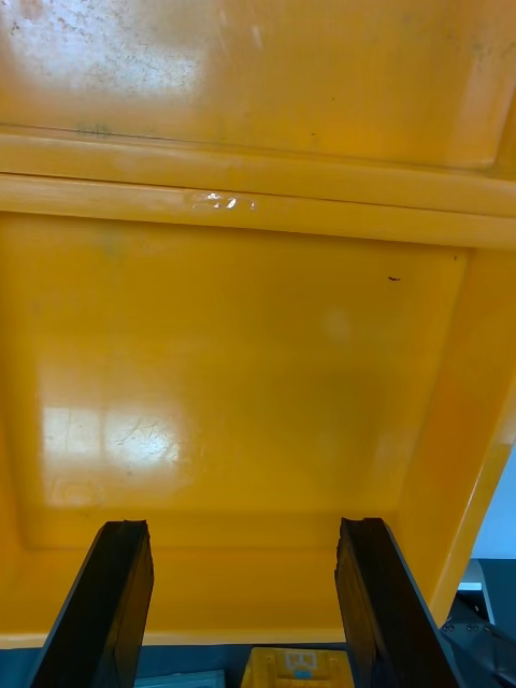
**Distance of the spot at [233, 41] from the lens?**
21.3 centimetres

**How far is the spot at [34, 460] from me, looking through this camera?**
30.3 centimetres

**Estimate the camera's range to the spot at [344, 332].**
27.9 centimetres

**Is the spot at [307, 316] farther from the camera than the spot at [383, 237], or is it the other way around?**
the spot at [307, 316]

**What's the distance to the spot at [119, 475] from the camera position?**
31.2 centimetres

